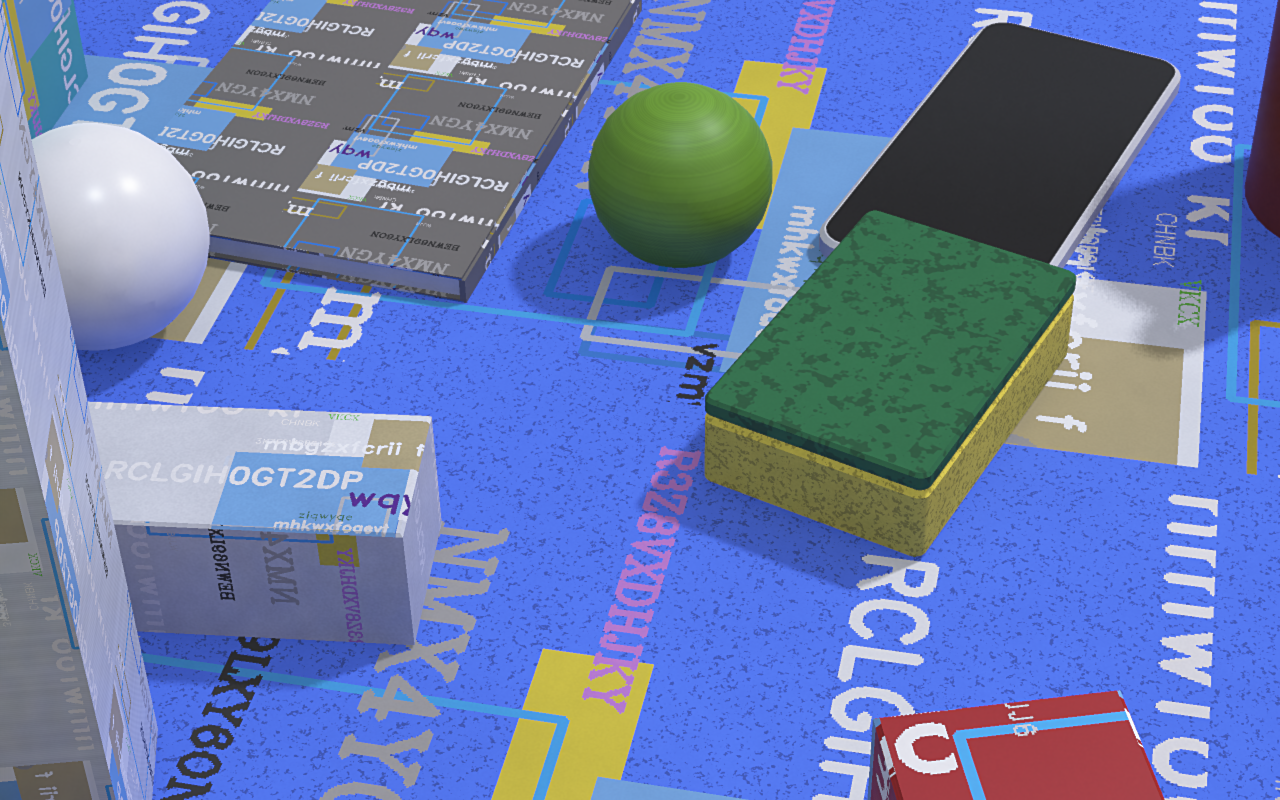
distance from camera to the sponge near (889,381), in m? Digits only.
0.638
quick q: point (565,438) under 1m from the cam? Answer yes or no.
yes
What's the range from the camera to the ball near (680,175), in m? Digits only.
0.693
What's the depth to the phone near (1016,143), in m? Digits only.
0.768
